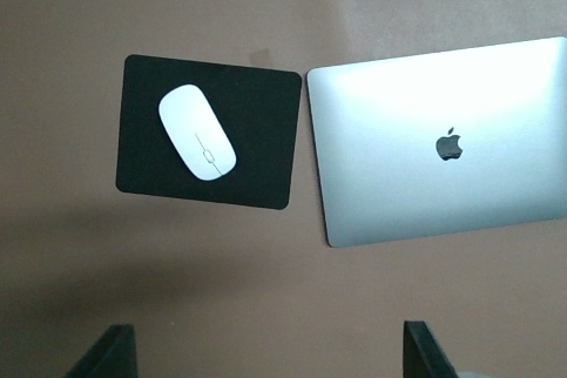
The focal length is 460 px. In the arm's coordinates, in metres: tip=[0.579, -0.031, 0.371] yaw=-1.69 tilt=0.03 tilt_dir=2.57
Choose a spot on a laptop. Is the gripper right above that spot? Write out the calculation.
Laptop: at (454, 141)
Where the gripper would land: (296, 178)
Offset right in the image ≈ 0.183 m
Offset up in the image ≈ 0.041 m
Image right, in the arm's axes = (cos(yaw), sin(yaw)) = (cos(-1.69), sin(-1.69)) = (-0.119, -0.993)
Image up, in the arm's axes = (-sin(yaw), cos(yaw)) = (0.993, -0.119)
Move = offset right · image right + offset up · image up = 0.183 · (-0.119, -0.993) + 0.041 · (0.993, -0.119) = (0.019, -0.187) m
Target = tip + move = (0.579, -0.031) + (0.019, -0.187) = (0.598, -0.218) m
Distance to move = √(0.019² + (-0.187)²) = 0.188 m
Lined up (within 0.02 m)? 0.188 ≥ 0.02, so no
